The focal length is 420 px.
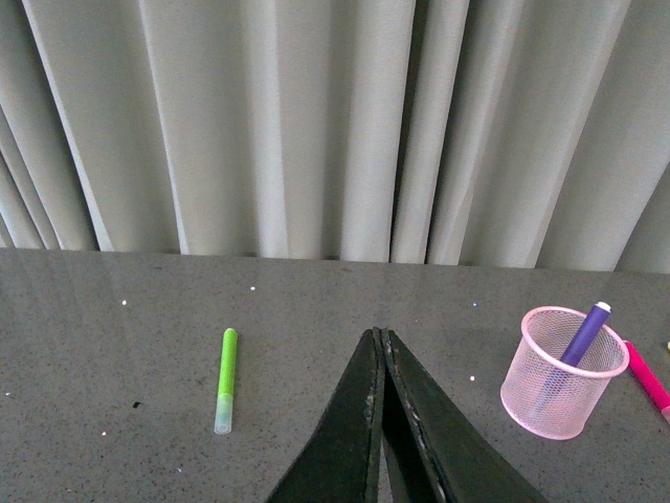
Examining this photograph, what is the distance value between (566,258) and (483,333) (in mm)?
278

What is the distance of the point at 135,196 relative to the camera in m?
0.630

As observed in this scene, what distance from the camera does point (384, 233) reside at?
646mm

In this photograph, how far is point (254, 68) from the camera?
0.526 meters

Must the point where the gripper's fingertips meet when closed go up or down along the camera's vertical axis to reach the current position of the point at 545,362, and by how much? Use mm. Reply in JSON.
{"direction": "down", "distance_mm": 70}

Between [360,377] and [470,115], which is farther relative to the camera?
[470,115]

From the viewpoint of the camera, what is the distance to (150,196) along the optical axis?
0.645m

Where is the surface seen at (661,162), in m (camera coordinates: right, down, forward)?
(0.447, -0.130, 0.567)

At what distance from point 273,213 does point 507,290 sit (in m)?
0.366

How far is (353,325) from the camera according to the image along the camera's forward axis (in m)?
0.534

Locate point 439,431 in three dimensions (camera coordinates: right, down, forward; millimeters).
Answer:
(17, 28, 66)

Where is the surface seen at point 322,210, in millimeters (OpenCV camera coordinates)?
(-18, -73, 642)

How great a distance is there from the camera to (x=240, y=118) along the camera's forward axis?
1.896 ft

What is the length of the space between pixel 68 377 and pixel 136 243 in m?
0.279

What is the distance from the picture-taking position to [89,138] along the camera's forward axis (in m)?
0.546

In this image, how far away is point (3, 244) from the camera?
2.138ft

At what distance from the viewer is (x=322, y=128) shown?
567 mm

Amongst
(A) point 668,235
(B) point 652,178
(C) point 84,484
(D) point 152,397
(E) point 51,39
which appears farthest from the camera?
(A) point 668,235

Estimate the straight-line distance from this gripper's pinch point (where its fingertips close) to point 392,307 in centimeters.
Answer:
47.4

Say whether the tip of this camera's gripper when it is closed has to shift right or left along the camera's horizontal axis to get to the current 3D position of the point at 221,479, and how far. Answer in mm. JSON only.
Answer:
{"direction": "left", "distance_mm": 105}

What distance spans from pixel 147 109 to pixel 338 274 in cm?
35.4

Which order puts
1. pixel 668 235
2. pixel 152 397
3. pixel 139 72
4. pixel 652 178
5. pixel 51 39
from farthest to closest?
pixel 668 235 > pixel 652 178 > pixel 139 72 > pixel 51 39 > pixel 152 397

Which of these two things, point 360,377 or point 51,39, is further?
point 51,39

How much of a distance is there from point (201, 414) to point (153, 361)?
0.100 metres

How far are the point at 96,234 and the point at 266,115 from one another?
13.02 inches

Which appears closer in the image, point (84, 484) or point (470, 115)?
point (84, 484)

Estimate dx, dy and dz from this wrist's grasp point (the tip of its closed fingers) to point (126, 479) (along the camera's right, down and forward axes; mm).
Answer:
(-184, 165, 245)
